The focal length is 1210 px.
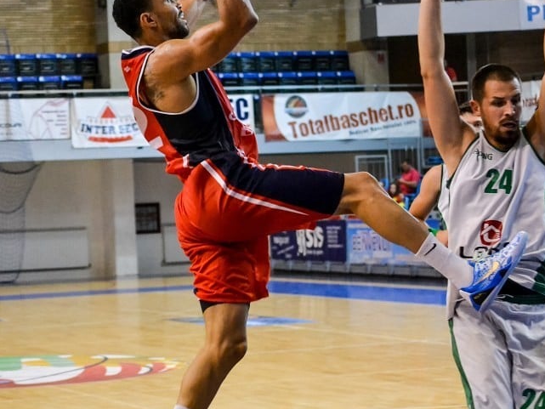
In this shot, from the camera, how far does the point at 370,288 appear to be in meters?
21.2

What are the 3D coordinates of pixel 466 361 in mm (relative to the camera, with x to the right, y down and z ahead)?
(785, 637, 4868)

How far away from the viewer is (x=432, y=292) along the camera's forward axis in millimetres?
19848

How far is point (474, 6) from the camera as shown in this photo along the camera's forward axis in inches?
1080

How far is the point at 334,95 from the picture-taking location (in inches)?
1085

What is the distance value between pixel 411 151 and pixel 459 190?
23.6 meters

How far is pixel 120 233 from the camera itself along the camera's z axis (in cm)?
2897

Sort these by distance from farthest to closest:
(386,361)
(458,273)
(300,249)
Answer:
1. (300,249)
2. (386,361)
3. (458,273)

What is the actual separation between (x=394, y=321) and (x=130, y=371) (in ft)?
15.2

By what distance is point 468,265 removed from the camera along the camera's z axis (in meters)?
4.95

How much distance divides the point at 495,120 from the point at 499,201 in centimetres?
33

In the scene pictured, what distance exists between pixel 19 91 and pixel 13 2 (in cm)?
388

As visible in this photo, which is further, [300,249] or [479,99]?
[300,249]

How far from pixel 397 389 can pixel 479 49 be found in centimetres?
2182

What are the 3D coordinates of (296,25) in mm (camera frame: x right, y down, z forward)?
(612, -4613, 31060)

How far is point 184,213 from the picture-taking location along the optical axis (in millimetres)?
5609

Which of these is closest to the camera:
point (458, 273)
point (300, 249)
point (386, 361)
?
point (458, 273)

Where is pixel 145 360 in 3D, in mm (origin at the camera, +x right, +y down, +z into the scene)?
(-1312, 1622, 12609)

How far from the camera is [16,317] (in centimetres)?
1871

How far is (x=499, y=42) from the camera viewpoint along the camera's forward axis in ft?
98.7

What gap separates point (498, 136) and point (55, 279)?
2511cm

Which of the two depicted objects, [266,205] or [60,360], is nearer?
[266,205]
